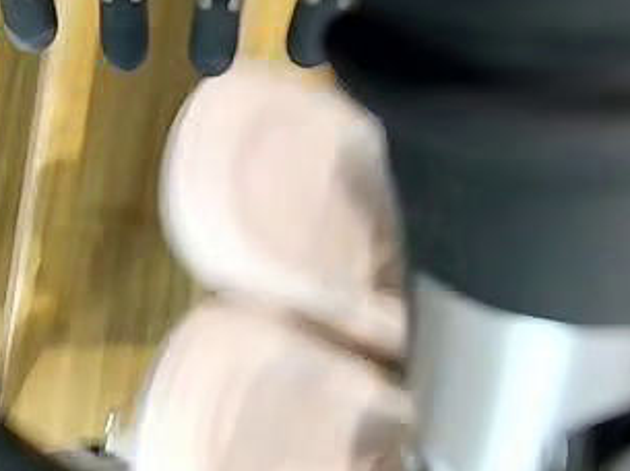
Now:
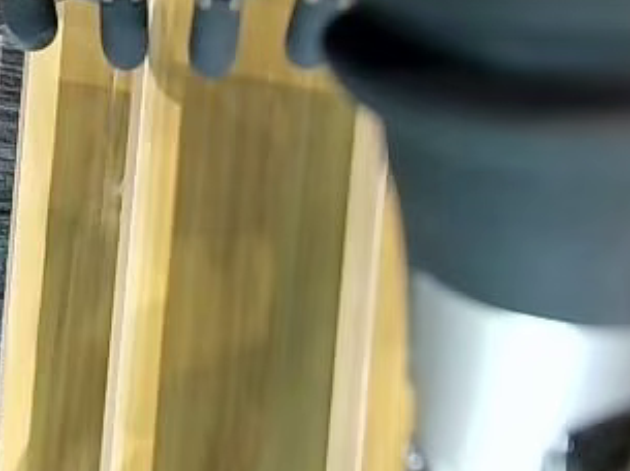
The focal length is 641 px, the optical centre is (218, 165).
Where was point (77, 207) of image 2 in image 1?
out of view
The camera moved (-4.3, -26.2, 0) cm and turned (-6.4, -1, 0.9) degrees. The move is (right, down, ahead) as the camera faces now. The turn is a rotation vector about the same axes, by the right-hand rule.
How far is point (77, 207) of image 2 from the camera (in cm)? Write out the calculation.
Same point in image 1: out of view, so can't triangulate
Estimated depth ≈ 57.0 cm
